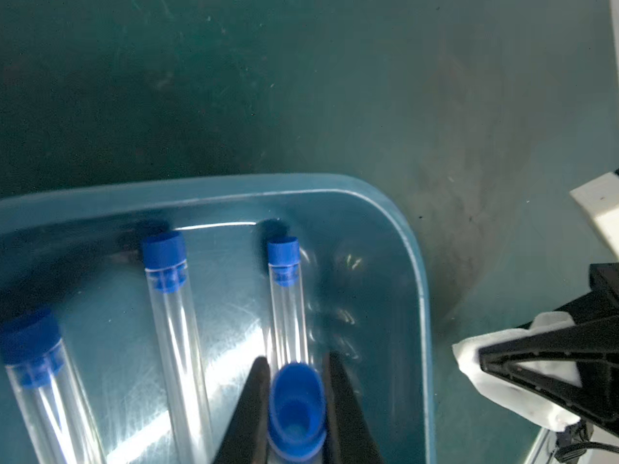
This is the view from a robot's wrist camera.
- would 0.08 meters of forward travel leave the gripper short of the blue tray at (412, 242)
[A] No [B] Yes
- [A]
- What horizontal-and-vertical displacement aligns the gripper with the blue tray at (412, 242)?
[A] left 0.045 meters; up 0.017 meters [B] right 0.045 meters; up 0.017 meters
- [B]
